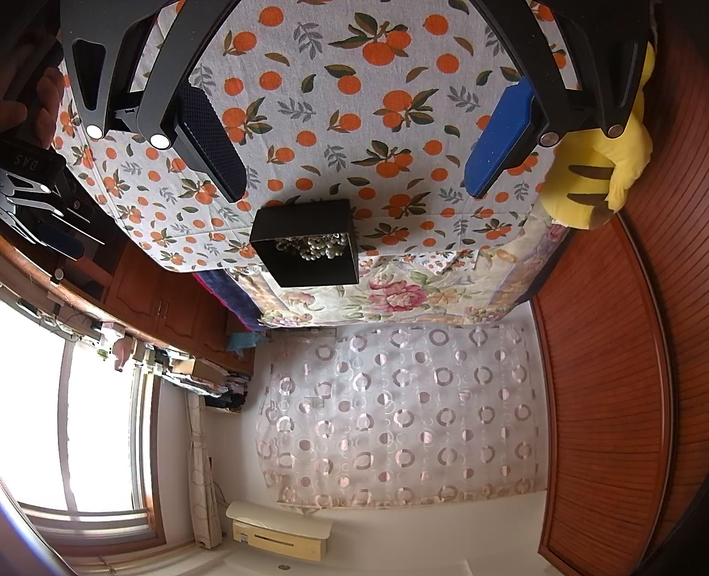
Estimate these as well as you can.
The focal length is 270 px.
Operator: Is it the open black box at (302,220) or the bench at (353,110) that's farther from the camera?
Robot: The open black box.
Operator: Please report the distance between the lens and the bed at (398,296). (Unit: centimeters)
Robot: 121.9cm.
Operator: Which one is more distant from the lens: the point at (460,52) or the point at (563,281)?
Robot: The point at (563,281).
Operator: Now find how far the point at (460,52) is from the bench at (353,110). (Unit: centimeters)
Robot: 12.0cm.
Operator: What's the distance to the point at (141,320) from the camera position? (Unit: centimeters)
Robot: 113.4cm.
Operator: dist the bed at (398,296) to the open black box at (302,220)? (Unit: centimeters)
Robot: 94.4cm.
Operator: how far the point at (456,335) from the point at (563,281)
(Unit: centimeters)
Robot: 128.0cm.
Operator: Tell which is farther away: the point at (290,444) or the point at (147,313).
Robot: The point at (290,444).
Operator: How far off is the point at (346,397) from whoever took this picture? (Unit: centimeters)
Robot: 199.1cm.
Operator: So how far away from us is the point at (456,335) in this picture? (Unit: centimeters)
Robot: 206.7cm.
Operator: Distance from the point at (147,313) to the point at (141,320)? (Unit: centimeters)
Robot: 5.8cm.
